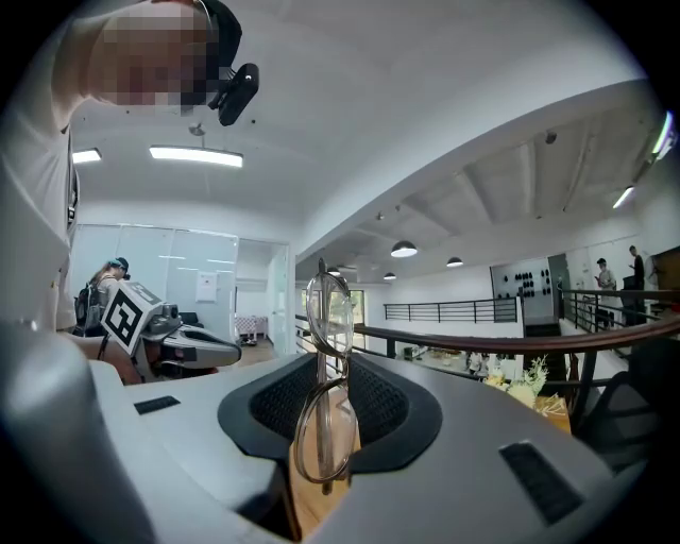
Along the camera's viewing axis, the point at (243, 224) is 306.8 centimeters out.
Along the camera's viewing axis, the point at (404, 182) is 137.2 centimeters out.
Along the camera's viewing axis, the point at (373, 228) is 600.6 centimeters out.
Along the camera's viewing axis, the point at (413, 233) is 631.6 centimeters out.
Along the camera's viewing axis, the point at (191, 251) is 246.9 centimeters out.
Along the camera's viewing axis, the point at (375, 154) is 168.6 centimeters out.
